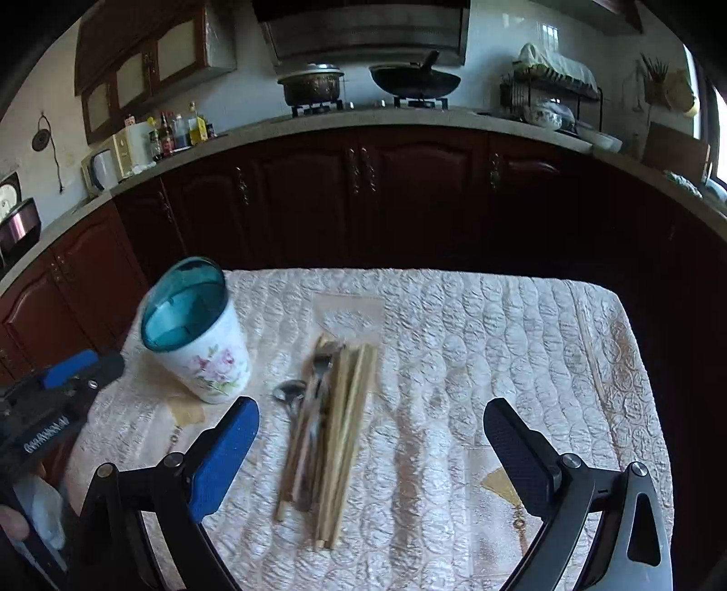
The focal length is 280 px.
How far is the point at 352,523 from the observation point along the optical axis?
0.194 metres

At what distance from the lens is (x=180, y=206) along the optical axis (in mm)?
858

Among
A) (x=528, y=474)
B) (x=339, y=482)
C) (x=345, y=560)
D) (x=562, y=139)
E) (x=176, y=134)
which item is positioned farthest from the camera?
(x=176, y=134)

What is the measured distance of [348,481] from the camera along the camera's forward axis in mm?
219

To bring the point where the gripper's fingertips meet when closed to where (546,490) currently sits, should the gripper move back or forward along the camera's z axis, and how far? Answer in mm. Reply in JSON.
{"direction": "back", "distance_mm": 75}

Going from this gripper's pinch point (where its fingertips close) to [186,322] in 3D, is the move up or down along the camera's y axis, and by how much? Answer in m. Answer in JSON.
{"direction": "up", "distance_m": 0.036}

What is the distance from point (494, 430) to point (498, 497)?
0.559 ft

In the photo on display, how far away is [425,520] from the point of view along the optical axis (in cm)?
19.0

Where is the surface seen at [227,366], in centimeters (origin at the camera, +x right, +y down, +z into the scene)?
(-14.5, 4.6, 26.3)

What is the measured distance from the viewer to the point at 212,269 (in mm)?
275

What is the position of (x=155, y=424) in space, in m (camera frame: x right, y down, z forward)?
(-0.249, 0.120, 0.245)

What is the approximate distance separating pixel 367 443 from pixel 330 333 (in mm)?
145

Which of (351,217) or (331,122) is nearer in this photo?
(331,122)

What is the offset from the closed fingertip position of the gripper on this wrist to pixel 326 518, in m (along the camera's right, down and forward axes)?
(-0.035, 0.125, 0.061)

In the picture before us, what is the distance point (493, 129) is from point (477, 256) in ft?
1.491

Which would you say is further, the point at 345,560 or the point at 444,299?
the point at 444,299

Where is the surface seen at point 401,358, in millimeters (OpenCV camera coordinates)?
(37, 41, 307)

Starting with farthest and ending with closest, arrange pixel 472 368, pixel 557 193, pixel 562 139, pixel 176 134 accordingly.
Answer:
pixel 176 134, pixel 557 193, pixel 562 139, pixel 472 368

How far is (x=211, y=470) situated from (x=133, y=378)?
1.206 ft

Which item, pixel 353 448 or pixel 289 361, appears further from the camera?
pixel 289 361

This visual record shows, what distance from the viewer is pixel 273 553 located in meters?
0.164

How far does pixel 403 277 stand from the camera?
0.357 metres

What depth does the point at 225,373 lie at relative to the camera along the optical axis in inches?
10.44

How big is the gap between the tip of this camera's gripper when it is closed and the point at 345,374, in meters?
0.171

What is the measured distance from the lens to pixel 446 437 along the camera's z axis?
0.787 ft

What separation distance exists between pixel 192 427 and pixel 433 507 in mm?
256

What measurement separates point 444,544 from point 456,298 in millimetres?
272
